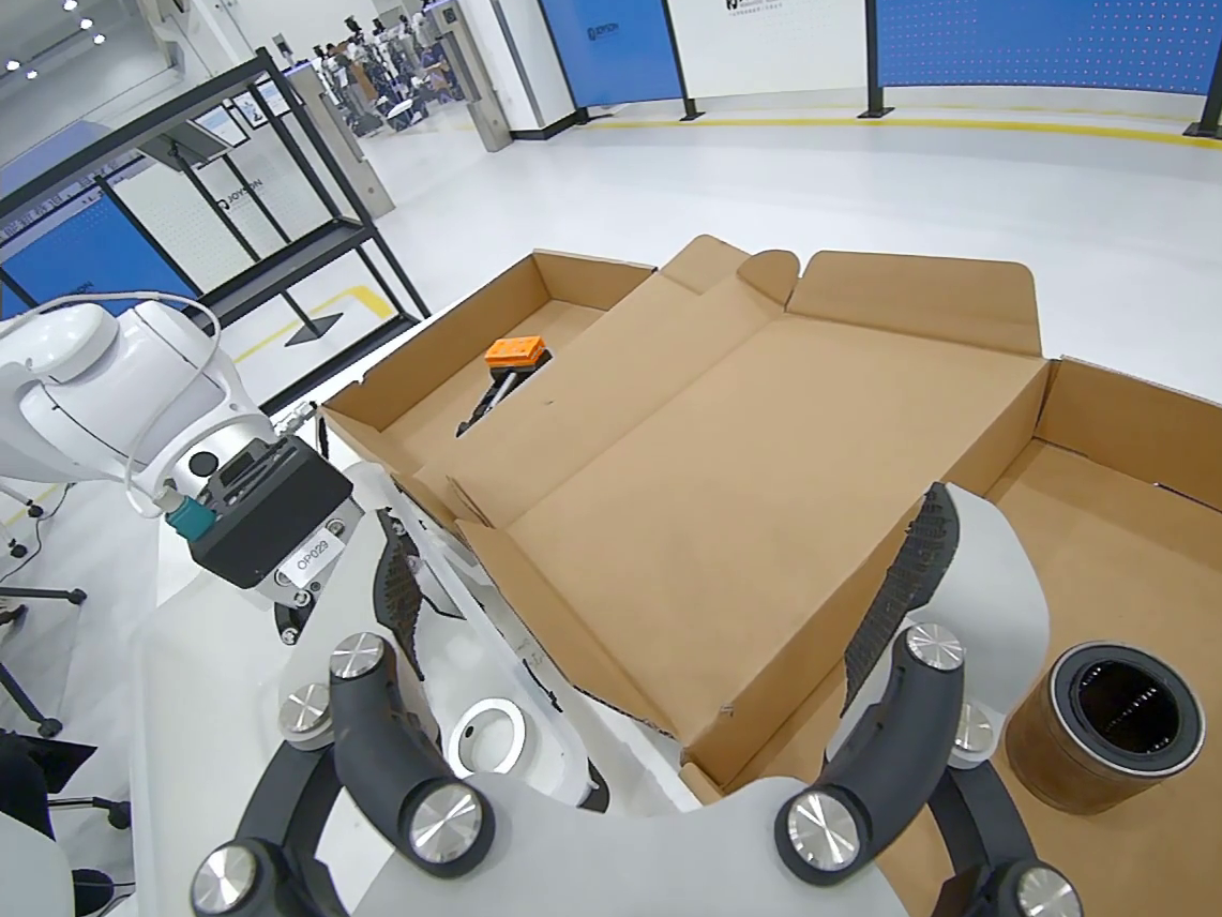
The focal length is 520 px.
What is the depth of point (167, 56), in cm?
408.5
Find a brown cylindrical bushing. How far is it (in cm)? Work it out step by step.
Location: (1144, 737)
Edge pixels: (1063, 655), (1135, 794)
Span in pixels = √((1135 − 1063)² + (794 − 655)²) = 157 px
Real span ≈ 5.2 cm
Distance = focal length × real span ÷ span in pixels = 520 × 5.2 ÷ 157 = 17.2 cm
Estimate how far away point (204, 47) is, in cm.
402.7
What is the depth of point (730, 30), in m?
2.688
